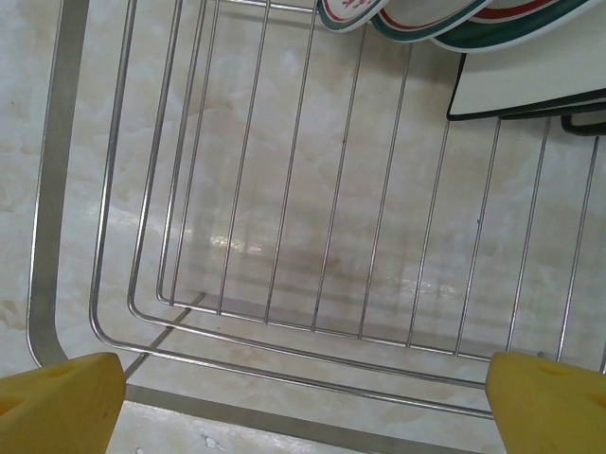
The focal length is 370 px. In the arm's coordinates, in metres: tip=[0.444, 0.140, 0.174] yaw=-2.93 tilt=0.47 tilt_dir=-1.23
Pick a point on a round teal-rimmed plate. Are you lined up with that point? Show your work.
Round teal-rimmed plate: pixel (472, 37)
Where the gripper would land: (320, 286)
Gap right in the image: about 0.077 m
Gap up in the image: about 0.132 m
Image right, in the arm's axes = (cos(yaw), sin(yaw)) = (cos(-2.93), sin(-2.93)) = (-0.978, -0.210)
Image up, in the arm's axes = (-sin(yaw), cos(yaw)) = (0.210, -0.978)
Move = gap right * image right + gap up * image up = 0.077 * (-0.978, -0.210) + 0.132 * (0.210, -0.978) = (-0.048, -0.145) m
Goal = tip + move = (0.444, 0.140) + (-0.048, -0.145) = (0.396, -0.005) m
Distance to move = sqrt((-0.048)^2 + (-0.145)^2) = 0.153 m
Lined up (within 0.02 m)? 0.153 >= 0.02, so no
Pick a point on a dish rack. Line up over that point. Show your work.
Dish rack: pixel (434, 319)
Where the gripper would land: (320, 286)
Gap right in the image: about 0.077 m
Gap up in the image: about -0.023 m
Image right, in the arm's axes = (cos(yaw), sin(yaw)) = (cos(-2.93), sin(-2.93)) = (-0.978, -0.210)
Image up, in the arm's axes = (-sin(yaw), cos(yaw)) = (0.210, -0.978)
Move = gap right * image right + gap up * image up = 0.077 * (-0.978, -0.210) + (-0.023) * (0.210, -0.978) = (-0.080, 0.006) m
Goal = tip + move = (0.444, 0.140) + (-0.080, 0.006) = (0.364, 0.146) m
Distance to move = sqrt((-0.080)^2 + 0.006^2) = 0.080 m
Lined up before moving (within 0.02 m)? 0.080 >= 0.02, so no
